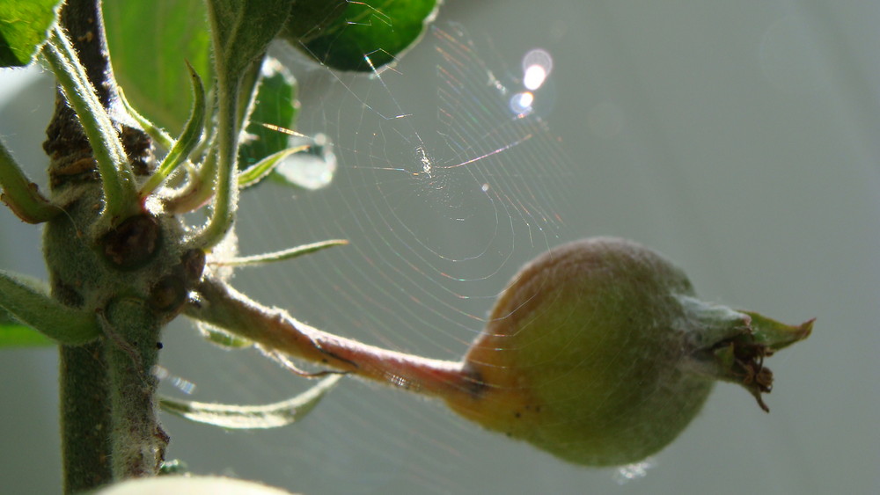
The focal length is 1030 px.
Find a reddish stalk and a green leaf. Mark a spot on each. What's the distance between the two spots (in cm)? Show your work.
Reddish stalk: pixel (326, 345), depth: about 8.0 cm
Green leaf: pixel (251, 411), depth: about 8.3 cm
Offset across the image: about 0.9 cm
Depth offset = 8.3 - 8.0 = 0.3 cm
Straight-line distance = sqrt(offset across the image^2 + depth offset^2) = sqrt(0.9^2 + 0.3^2) = 0.9 cm
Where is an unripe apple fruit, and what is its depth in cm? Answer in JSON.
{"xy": [564, 352], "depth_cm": 8.3}
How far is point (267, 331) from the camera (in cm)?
7.6
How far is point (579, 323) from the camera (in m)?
0.083
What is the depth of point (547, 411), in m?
0.085
